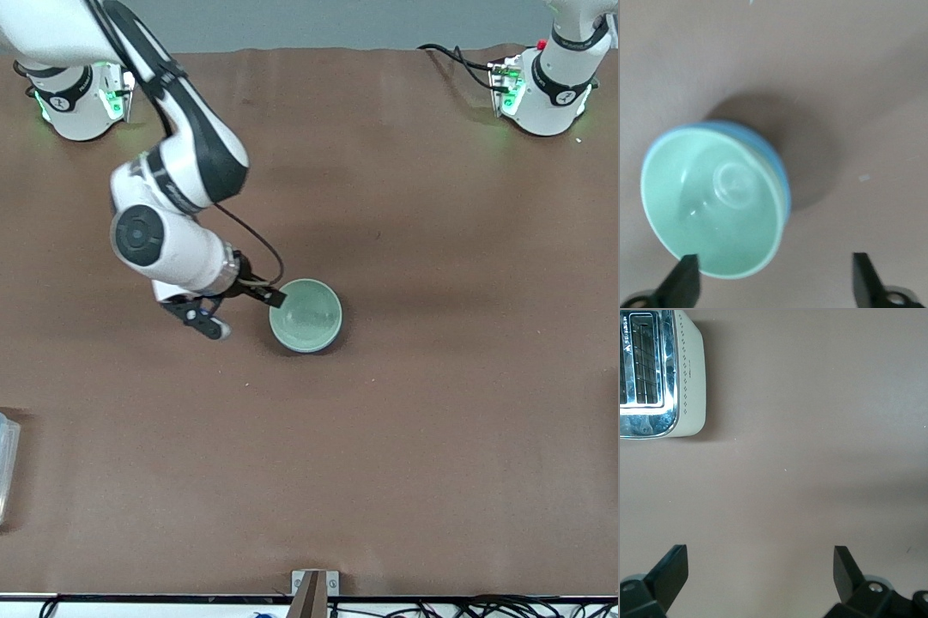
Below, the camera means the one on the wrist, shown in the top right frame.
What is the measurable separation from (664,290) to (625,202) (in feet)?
0.871

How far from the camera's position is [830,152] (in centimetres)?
28.8

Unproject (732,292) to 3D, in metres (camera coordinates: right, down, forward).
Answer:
(-0.051, 0.171, 0.379)

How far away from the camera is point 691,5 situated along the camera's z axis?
258mm

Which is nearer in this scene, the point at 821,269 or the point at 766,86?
the point at 766,86

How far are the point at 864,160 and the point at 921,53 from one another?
10.5cm

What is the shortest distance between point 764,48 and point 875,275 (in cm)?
20.3

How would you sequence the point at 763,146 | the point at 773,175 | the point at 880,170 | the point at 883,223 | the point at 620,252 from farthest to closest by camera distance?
the point at 620,252
the point at 883,223
the point at 880,170
the point at 763,146
the point at 773,175

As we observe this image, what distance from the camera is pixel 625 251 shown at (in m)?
0.387

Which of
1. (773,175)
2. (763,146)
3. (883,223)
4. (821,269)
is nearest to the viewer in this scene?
(773,175)

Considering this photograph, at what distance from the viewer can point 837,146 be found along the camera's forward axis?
0.284m

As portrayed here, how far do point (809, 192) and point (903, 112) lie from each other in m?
0.121

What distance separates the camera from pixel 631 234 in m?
0.374

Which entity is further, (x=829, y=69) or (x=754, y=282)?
(x=754, y=282)

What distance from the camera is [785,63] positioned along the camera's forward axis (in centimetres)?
26.2

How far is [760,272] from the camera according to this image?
36.0 centimetres

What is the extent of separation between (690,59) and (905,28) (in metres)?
0.184

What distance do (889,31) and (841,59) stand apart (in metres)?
0.042

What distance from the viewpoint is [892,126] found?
0.265 meters

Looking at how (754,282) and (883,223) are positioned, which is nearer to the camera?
(883,223)

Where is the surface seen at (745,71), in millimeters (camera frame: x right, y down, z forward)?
(-24, -73, 272)

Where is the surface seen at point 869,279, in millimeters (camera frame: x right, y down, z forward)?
(39, 51, 121)

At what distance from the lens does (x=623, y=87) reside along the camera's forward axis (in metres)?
0.299
